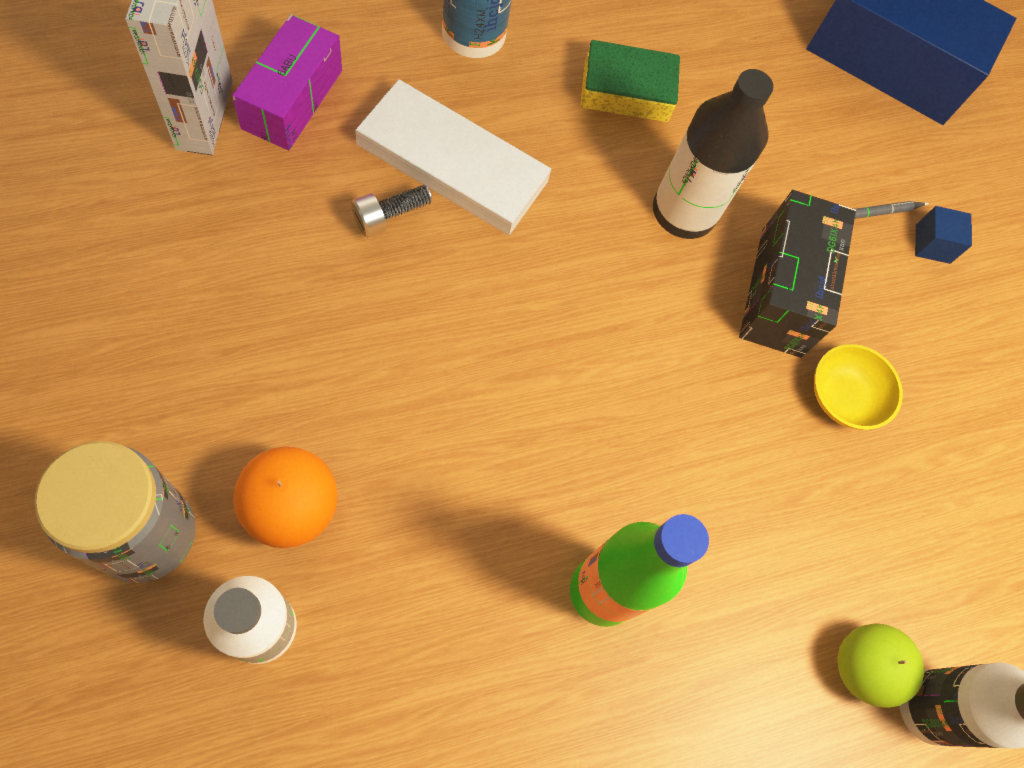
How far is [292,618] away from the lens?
2.290 feet

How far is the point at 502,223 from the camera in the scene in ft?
2.832

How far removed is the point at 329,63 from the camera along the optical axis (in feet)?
2.888

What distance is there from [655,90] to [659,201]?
0.123 m

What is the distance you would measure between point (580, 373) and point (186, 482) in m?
0.358

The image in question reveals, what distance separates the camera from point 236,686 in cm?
70.4

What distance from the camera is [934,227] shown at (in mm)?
897

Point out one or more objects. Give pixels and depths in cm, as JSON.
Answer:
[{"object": "box", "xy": [798, 274], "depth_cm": 81.0}, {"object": "sponge", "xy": [630, 81], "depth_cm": 91.7}]

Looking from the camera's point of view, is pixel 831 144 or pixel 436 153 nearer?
pixel 436 153

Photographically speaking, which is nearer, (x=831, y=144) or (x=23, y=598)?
(x=23, y=598)

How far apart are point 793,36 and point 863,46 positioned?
8.2 centimetres

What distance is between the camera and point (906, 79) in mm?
968

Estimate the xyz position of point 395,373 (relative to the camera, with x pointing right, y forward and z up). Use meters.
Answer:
(-0.105, 0.812, 0.009)

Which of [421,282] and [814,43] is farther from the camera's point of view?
[814,43]

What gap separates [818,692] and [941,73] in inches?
25.26

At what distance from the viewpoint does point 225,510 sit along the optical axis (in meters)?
0.751

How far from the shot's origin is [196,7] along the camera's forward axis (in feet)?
2.495

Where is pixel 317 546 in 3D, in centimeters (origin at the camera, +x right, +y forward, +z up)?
(-16.2, 75.0, -13.6)
